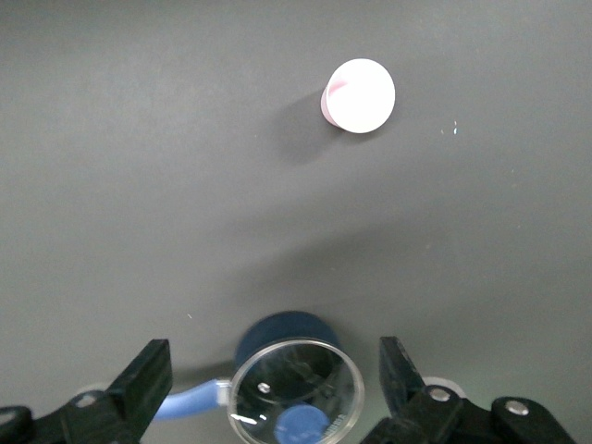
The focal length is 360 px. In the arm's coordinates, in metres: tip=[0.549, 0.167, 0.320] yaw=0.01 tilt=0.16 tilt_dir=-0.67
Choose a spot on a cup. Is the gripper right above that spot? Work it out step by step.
Cup: pixel (358, 94)
Spot straight below the gripper: (259, 227)
Error right in the picture ≈ 0.108 m
Error up in the picture ≈ 0.156 m
Picture right, in the arm's axes = (cos(yaw), sin(yaw)) = (cos(0.01), sin(0.01)) = (1.000, 0.010)
Picture up, in the arm's axes = (-sin(yaw), cos(yaw)) = (-0.010, 1.000)
Move = error right * picture right + error up * picture up = 0.108 * (1.000, 0.010) + 0.156 * (-0.010, 1.000) = (0.106, 0.157) m
New position = tip + move = (0.549, 0.167) + (0.106, 0.157) = (0.655, 0.324) m
Distance to move = sqrt(0.106^2 + 0.157^2) = 0.189 m
Lined up (within 0.02 m)? 0.189 >= 0.02, so no
